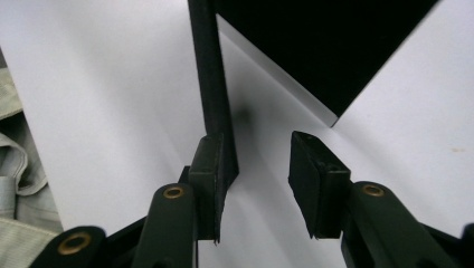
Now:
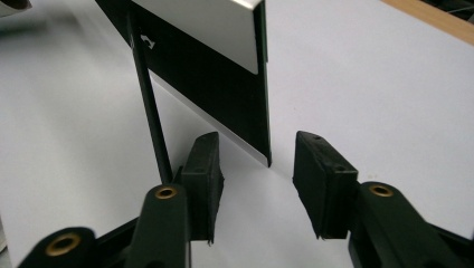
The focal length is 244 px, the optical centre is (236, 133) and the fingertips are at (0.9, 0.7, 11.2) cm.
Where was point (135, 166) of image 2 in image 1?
[178, 113]
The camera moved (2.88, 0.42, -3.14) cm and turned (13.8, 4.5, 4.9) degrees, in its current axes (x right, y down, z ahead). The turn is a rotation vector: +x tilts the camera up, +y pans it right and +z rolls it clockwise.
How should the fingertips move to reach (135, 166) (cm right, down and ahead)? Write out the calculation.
Same point in image 1: (178, 113)
Lens distortion: small
Corrected for the turn = (178, 113) rotated by (-13.8, -4.5, -4.9) degrees = (157, 178)
Shift in x = 157 - 135 = 22 px
Pixels from centre = 157 - 236 = -79 px
Depth = (focal length * move right - pixels from centre * move ahead) / shift = (244 * 2.88 - (-79) * (-3.14)) / 22 = (702.72 - 248.06) / 22 = 454.66 / 22 = 20.7 cm
Right of the camera = (x - centre x) * depth / focal length = (135 - 236) * 20.7 / 244 = -8.6 cm
Down from the camera = (y - centre y) * depth / focal length = (166 - 133) * 20.7 / 244 = 2.8 cm
From the fingertips = (right, down, depth) - fingertips = (-8.6, 2.8, 20.7) - (0.9, 0.7, 11.2) = (-9.5, 2.1, 9.5) cm
If I closed now, would that point be between the fingertips? no
